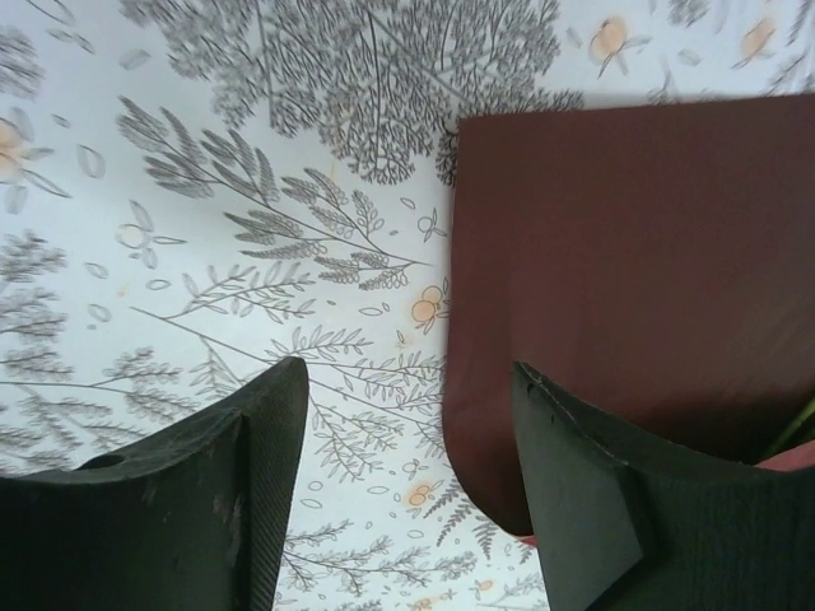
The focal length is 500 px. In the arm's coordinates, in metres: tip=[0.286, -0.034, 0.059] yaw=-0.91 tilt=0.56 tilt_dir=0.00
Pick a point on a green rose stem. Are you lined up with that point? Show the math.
Green rose stem: at (807, 413)
Spot straight below the gripper: (361, 303)
Error right in the image ≈ 0.303 m
Error up in the image ≈ -0.129 m
Image right, in the arm's axes = (cos(yaw), sin(yaw)) = (cos(-0.91), sin(-0.91)) = (0.614, -0.790)
Image up, in the arm's axes = (-sin(yaw), cos(yaw)) = (0.790, 0.614)
Move = error right × image right + error up × image up = 0.303 × (0.614, -0.790) + (-0.129) × (0.790, 0.614) = (0.084, -0.319) m
Target = tip + move = (0.286, -0.034) + (0.084, -0.319) = (0.370, -0.353) m
Distance to move = √(0.084² + (-0.319)²) = 0.330 m
Lined up (within 0.02 m)? 0.330 ≥ 0.02, so no
